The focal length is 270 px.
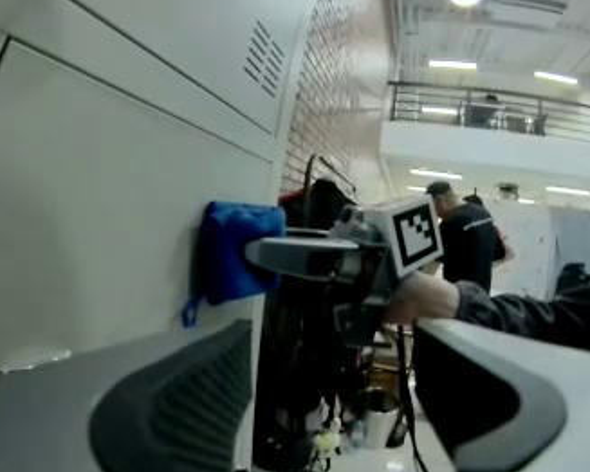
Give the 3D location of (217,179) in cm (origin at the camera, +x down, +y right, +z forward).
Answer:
(-4.8, -6.7, 23.0)

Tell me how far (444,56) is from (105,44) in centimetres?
645.6

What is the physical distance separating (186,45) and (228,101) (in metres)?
0.064

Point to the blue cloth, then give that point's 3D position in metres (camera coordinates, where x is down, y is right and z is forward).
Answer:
(237, 253), at (0.014, -0.047, 0.223)

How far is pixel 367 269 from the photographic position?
24.8cm

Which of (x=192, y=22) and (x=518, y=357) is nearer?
(x=518, y=357)

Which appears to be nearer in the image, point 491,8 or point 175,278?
point 175,278

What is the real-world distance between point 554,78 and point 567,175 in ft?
8.028

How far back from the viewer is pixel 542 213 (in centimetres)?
309.8

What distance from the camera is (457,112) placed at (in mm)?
4131

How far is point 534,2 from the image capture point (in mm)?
2559

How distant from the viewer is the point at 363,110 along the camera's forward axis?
2761 mm

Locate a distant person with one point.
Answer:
(468,238)

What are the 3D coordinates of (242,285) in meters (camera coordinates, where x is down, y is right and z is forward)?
(0.041, -0.043, 0.225)

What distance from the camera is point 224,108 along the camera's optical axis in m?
0.217

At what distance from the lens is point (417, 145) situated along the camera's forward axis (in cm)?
425.4

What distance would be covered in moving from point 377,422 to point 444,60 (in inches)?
241.23

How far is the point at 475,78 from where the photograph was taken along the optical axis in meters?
4.228

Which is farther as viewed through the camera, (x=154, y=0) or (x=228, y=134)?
(x=228, y=134)
